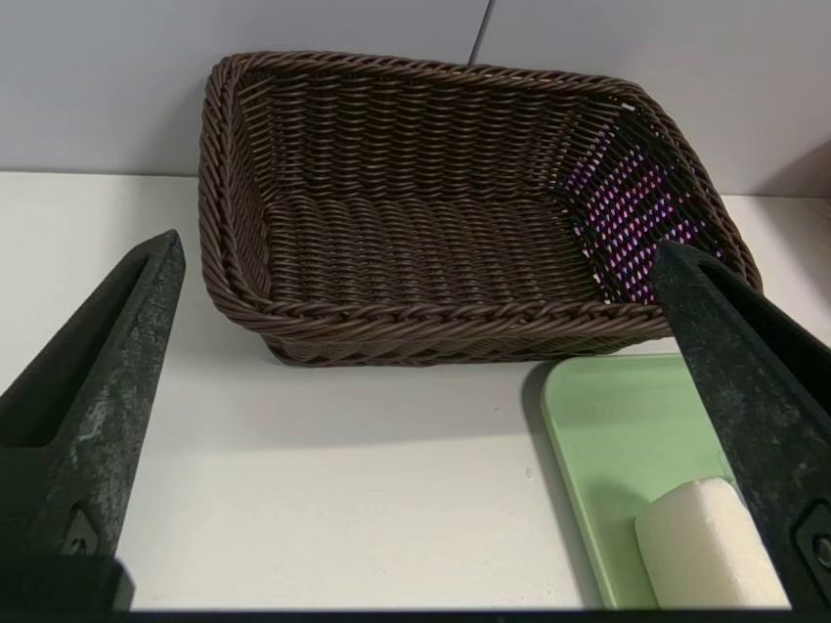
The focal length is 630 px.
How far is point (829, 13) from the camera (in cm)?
41.6
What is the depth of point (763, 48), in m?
0.432
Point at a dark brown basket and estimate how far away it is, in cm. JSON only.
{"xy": [443, 200], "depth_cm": 46.8}
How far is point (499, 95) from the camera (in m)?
0.416
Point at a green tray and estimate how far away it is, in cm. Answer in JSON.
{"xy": [634, 440], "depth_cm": 37.7}
